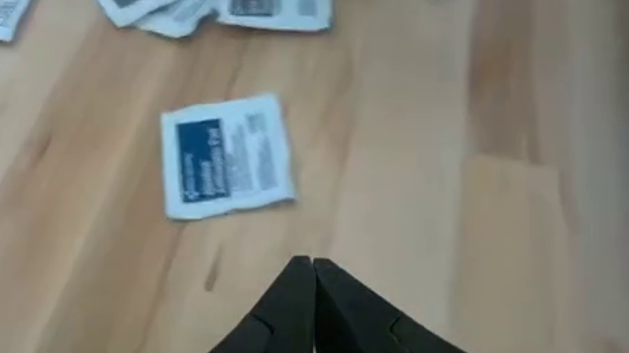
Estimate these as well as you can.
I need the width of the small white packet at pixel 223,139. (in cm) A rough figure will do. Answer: 5 cm
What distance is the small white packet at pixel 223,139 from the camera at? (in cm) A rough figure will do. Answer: 18 cm
